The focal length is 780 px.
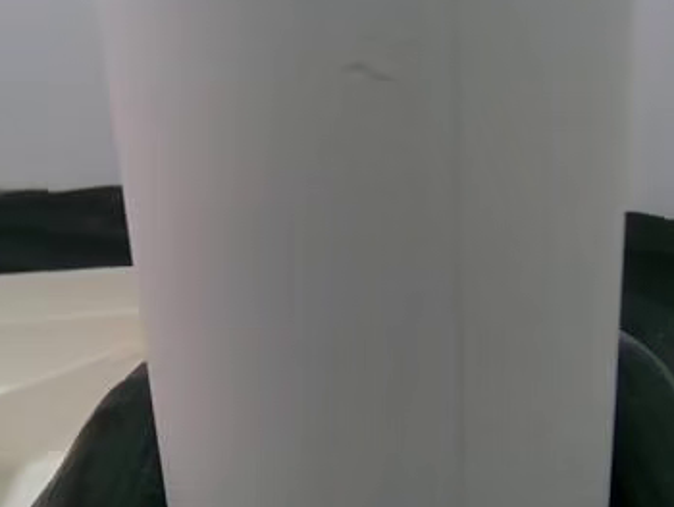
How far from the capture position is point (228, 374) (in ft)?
0.182

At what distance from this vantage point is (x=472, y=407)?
0.180 ft

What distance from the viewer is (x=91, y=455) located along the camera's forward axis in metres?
0.065

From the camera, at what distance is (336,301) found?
2.12 inches

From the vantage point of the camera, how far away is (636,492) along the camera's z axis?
59 mm

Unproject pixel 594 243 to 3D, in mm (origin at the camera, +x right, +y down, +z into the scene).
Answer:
(19, -1, 59)

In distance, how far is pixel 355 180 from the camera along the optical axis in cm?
5.4

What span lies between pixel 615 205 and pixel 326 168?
0.077ft

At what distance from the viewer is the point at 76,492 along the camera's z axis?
6.1cm

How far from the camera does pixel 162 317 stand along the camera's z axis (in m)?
0.059

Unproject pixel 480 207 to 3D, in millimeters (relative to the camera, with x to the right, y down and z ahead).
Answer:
(10, -3, 55)

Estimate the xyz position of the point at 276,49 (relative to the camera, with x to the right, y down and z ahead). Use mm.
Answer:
(-4, -14, 54)

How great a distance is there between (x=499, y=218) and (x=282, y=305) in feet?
0.054

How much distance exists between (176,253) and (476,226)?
0.072ft

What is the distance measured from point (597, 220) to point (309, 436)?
2.7 centimetres

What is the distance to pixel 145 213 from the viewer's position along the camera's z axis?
2.33 inches
